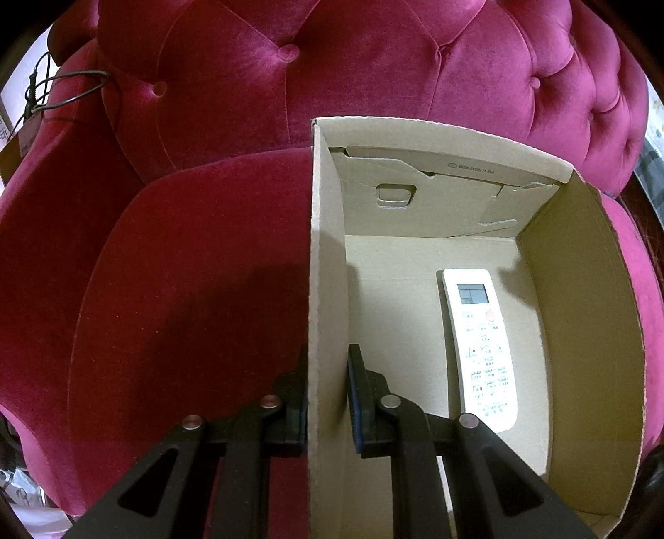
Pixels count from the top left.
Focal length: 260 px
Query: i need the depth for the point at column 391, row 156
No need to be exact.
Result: The depth is 15 cm.
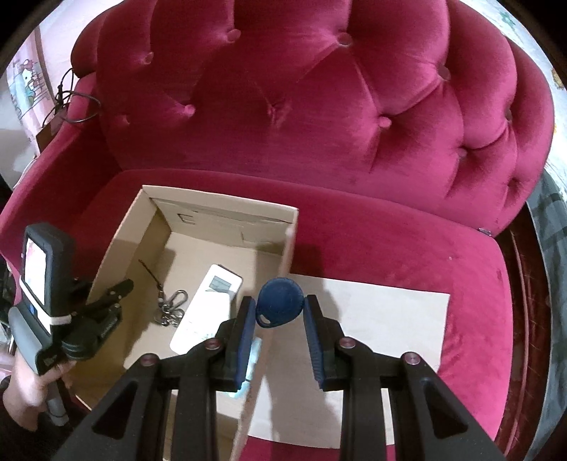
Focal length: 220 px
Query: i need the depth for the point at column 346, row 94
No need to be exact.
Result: The depth is 27 cm.
